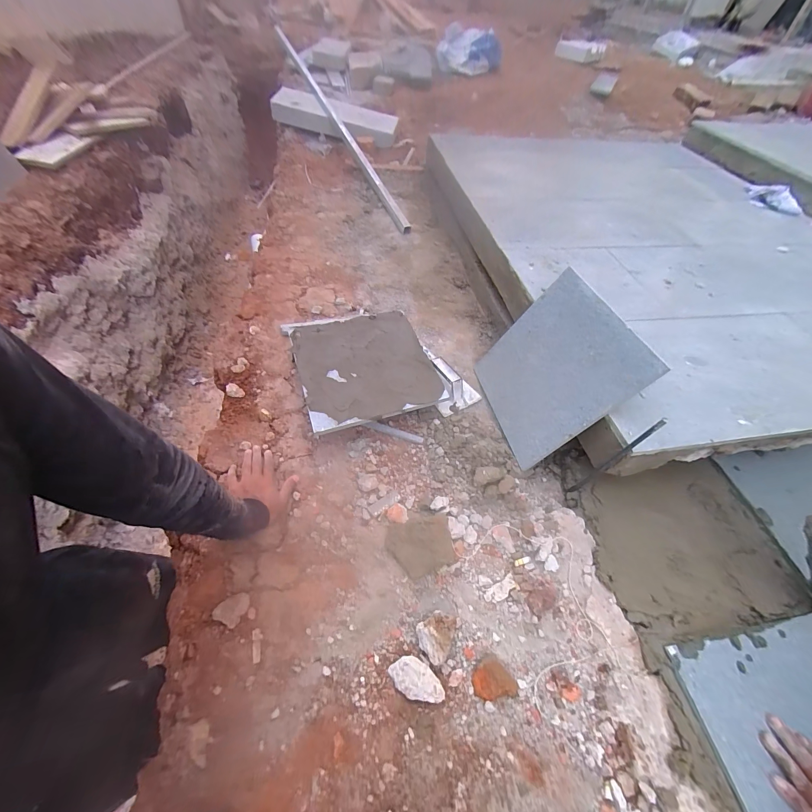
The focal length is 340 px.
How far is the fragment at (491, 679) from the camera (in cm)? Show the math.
Endpoints: (471, 681), (516, 682)
Actual span ≈ 6.6 cm
Span in the image = √((516 - 471)² + (682 - 681)²) = 45 px
Distance from the camera = focal length × actual span / span in the image = 340 × 6.6 / 45 = 49.9 cm
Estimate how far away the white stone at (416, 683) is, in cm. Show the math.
Endpoints: (400, 657), (436, 704)
Actual span ≈ 8.4 cm
Span in the image = √((436 - 400)² + (704 - 657)²) = 59 px
Distance from the camera = focal length × actual span / span in the image = 340 × 8.4 / 59 = 48.4 cm
